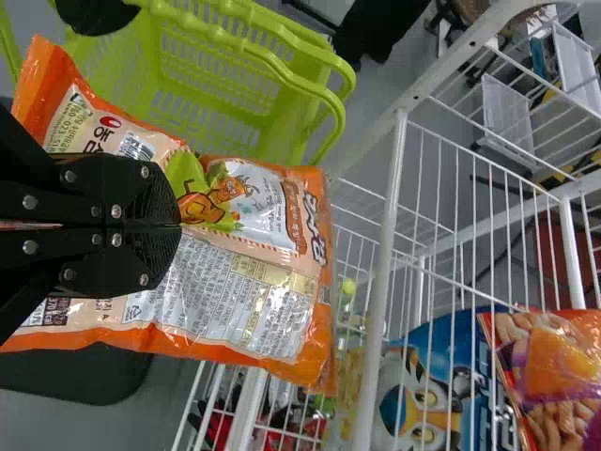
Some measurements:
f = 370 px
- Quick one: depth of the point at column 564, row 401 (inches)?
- Somewhere near 11.3 in.
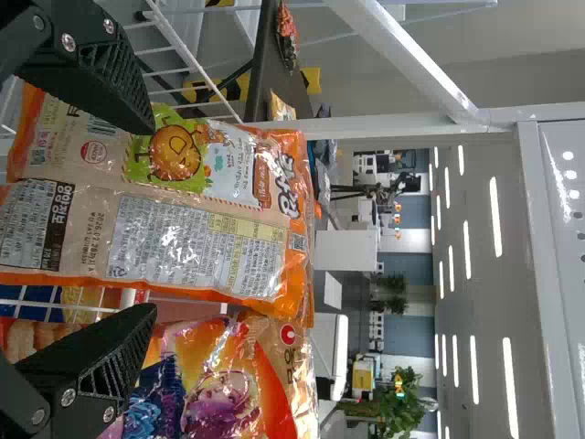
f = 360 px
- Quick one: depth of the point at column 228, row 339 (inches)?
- Somewhere near 10.3 in.
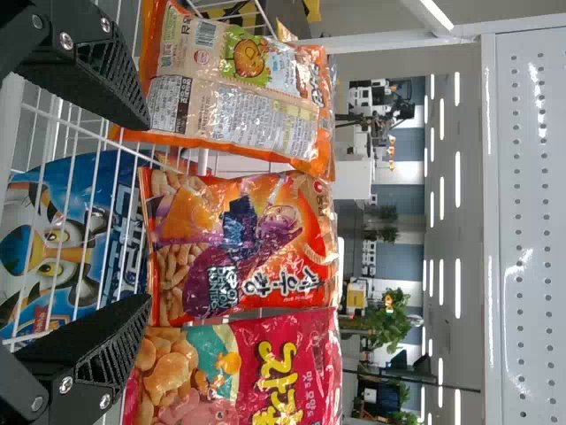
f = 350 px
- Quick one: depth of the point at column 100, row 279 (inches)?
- Somewhere near 15.5 in.
